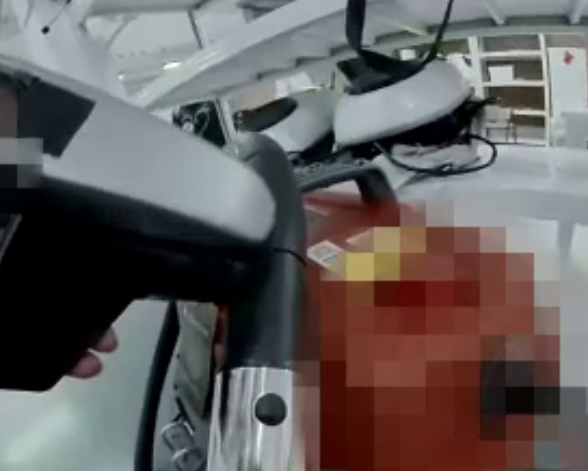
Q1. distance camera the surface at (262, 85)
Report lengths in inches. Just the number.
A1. 57.8

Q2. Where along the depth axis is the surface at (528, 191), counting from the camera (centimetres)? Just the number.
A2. 52.6

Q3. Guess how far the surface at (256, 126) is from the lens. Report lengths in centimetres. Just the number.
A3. 94.8

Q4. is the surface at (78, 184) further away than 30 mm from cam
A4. yes

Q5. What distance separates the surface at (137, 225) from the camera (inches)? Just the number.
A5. 3.1

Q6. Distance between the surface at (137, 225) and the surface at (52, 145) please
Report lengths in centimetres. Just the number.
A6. 2.8

